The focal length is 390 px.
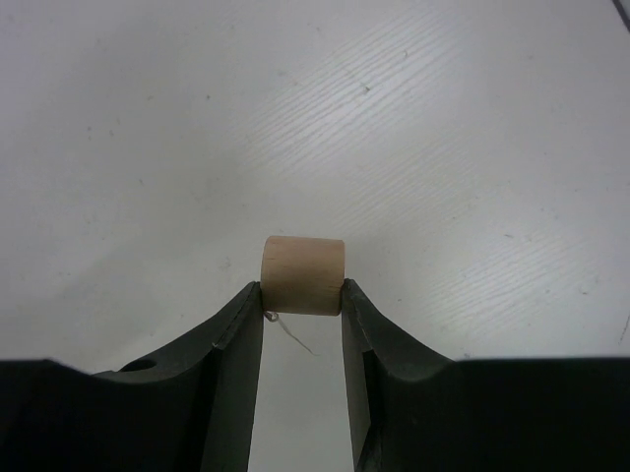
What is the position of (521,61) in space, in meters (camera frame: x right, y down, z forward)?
(0.151, -0.131, 0.284)

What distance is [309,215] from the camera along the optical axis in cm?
30.9

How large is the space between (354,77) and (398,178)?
0.273ft

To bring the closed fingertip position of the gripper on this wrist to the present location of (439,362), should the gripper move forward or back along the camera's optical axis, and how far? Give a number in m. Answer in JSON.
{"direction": "back", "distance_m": 0.077}

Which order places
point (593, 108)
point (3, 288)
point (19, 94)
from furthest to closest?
1. point (3, 288)
2. point (19, 94)
3. point (593, 108)

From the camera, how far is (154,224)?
12.52 inches

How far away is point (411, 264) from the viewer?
0.309m

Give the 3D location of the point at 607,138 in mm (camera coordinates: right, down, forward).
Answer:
(218, -75, 287)

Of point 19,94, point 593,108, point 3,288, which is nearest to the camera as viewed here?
point 593,108

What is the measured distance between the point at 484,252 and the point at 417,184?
75 mm

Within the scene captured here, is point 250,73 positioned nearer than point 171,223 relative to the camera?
Yes

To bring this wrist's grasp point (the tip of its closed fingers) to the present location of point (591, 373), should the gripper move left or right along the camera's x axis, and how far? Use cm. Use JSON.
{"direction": "right", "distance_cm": 2.9}

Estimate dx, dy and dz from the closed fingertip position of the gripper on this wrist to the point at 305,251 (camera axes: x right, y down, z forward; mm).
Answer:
(1, -14, 0)

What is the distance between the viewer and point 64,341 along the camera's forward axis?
0.338m

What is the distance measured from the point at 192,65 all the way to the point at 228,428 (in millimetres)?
284

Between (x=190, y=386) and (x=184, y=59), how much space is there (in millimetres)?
296

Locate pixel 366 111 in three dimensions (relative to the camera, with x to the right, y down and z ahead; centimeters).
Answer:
(3.8, -9.7, 29.6)

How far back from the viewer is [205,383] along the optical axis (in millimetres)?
74

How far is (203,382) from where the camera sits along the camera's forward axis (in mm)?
73

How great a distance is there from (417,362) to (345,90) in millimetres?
260

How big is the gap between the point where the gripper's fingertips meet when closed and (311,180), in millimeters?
169

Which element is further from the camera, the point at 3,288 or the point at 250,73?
the point at 3,288

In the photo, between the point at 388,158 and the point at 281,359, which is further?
the point at 281,359

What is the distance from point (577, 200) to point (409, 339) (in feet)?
0.911

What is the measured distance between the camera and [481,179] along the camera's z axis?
29.7 cm

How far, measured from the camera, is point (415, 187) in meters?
0.301

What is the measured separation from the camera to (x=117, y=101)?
1.002ft
